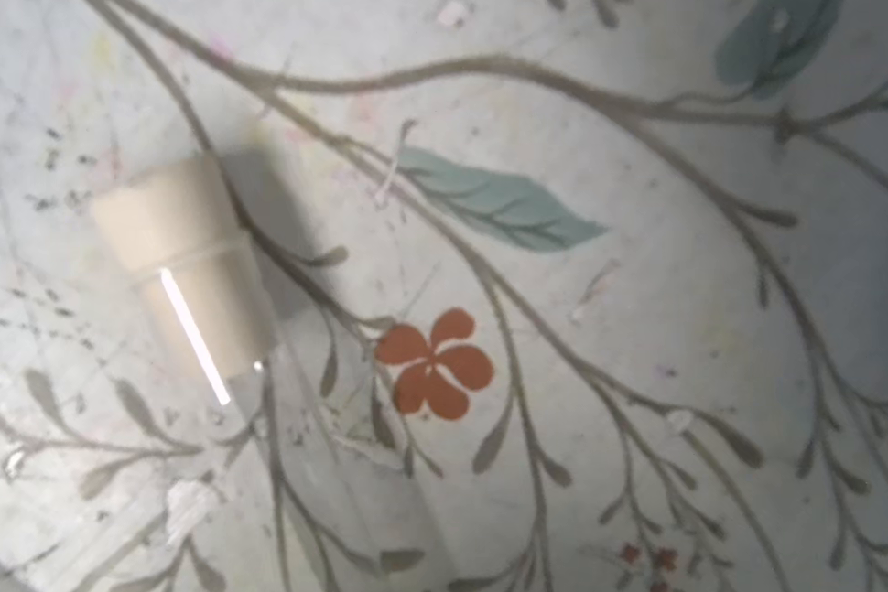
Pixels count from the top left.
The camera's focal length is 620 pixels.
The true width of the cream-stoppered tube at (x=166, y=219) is 1.5 cm.
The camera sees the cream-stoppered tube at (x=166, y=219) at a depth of 7.4 cm.
